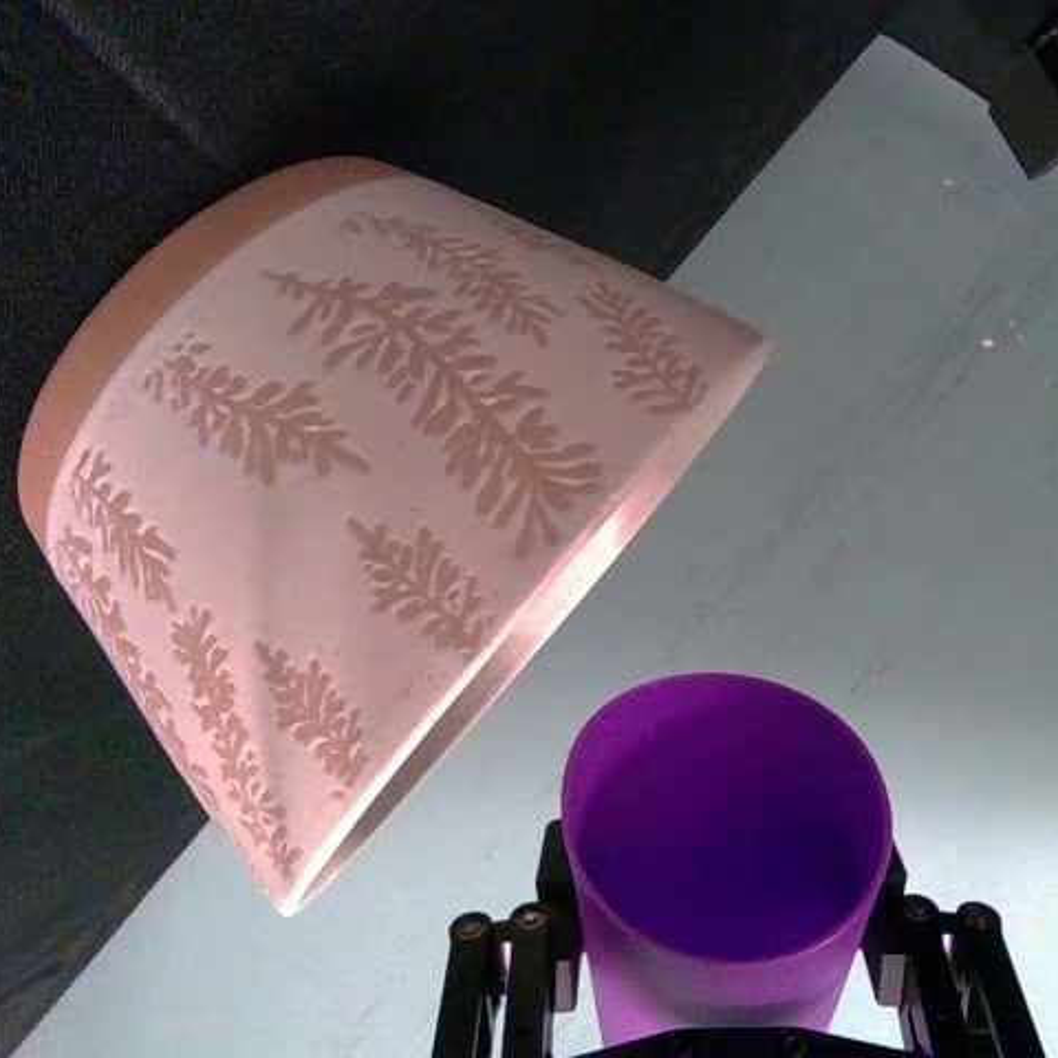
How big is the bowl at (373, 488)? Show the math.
Actual span ≈ 9.8 cm
Edge pixels: (131, 692), (537, 227)
Span in pixels = √((537 - 131)² + (692 - 227)²) = 617 px
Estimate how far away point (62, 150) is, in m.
0.104
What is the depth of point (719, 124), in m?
0.321
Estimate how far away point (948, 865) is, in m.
0.718
